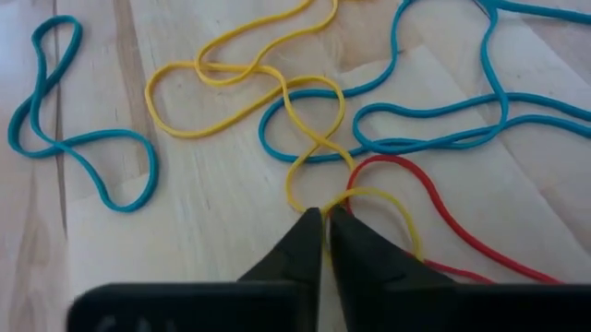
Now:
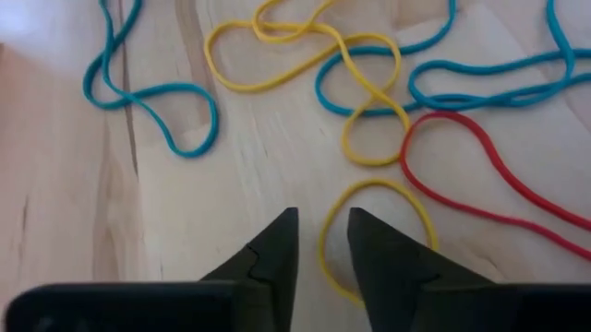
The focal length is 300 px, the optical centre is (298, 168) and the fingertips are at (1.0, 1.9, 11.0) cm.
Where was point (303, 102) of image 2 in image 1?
[248, 148]
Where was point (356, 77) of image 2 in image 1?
[297, 125]
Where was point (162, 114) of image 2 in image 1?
[96, 164]
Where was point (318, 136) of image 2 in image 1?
[262, 185]
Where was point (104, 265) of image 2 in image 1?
out of view
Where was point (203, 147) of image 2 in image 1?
[141, 199]
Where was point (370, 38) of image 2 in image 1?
[315, 80]
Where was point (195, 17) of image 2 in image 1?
[137, 56]
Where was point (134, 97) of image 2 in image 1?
[65, 145]
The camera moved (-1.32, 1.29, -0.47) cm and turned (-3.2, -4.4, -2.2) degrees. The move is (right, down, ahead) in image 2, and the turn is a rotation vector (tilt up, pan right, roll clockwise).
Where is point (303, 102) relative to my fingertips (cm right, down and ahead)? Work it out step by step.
In image 1: (248, 148)
Lens distortion: small
Without the rotation = (248, 148) rotated by (3.2, 4.4, 2.2) degrees = (272, 130)
Disparity in x = 272 - 303 = -31 px
Pixels from centre = 272 - 298 = -26 px
Depth = (focal length · move right - pixels from centre · move ahead) / disparity = (300 · (-1.32) - (-26) · (-0.47)) / (-31) = (-396 - 12.22) / (-31) = -408.22 / (-31) = 13.2 cm
Right of the camera = (x - centre x) · depth / focal length = (303 - 298) · 13.2 / 300 = 0.2 cm
Down from the camera = (y - centre y) · depth / focal length = (102 - 168) · 13.2 / 300 = -2.9 cm
Offset = (right, down, depth) - fingertips = (0.2, -2.9, 13.2) - (1.0, 1.9, 11.0) = (-0.8, -4.8, 2.2) cm
Between the fingers? no
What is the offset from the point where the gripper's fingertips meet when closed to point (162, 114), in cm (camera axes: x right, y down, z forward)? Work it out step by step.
In image 1: (96, 164)
Lens distortion: small
Without the rotation = (96, 164) rotated by (3.2, 4.4, 2.2) degrees = (128, 141)
Disparity in x = 128 - 162 = -34 px
Pixels from centre = 128 - 298 = -170 px
Depth = (focal length · move right - pixels from centre · move ahead) / disparity = (300 · (-1.32) - (-170) · (-0.47)) / (-34) = (-396 - 79.9) / (-34) = -475.9 / (-34) = 14.0 cm
Right of the camera = (x - centre x) · depth / focal length = (162 - 298) · 14.0 / 300 = -6.3 cm
Down from the camera = (y - centre y) · depth / focal length = (114 - 168) · 14.0 / 300 = -2.5 cm
Offset = (right, down, depth) - fingertips = (-6.3, -2.5, 14.0) - (1.0, 1.9, 11.0) = (-7.3, -4.4, 3.0) cm
Between the fingers? no
